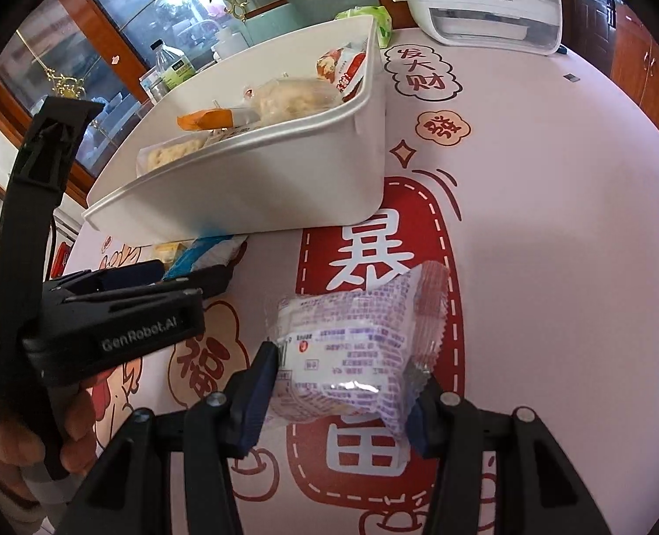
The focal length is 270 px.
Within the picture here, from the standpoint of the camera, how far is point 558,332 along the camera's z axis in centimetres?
10.3

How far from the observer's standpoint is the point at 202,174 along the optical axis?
0.13 meters

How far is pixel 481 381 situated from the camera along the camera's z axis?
109 mm

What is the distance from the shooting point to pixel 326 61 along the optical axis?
173mm

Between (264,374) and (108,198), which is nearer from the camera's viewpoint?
(264,374)

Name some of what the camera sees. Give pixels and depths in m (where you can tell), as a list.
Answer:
- printed pink tablecloth (550,239): 0.126 m
- clear purple-printed cake packet (349,340)

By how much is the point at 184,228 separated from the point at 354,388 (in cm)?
18.6

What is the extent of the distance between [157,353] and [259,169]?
171 mm

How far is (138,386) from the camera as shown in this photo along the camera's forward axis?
0.568 feet

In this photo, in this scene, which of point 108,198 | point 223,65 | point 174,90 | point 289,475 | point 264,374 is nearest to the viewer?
point 264,374

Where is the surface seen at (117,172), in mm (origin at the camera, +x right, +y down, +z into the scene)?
(-262, -120, 239)

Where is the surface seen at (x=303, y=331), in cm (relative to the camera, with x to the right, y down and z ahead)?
(-1.0, 2.5, 10.2)

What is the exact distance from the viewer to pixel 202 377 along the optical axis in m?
0.16

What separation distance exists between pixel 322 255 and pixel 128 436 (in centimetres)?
14.5

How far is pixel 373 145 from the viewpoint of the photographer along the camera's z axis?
0.401 ft

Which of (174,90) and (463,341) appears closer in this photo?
(463,341)

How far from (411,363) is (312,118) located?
99 millimetres

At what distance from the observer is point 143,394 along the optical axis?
16.7 centimetres
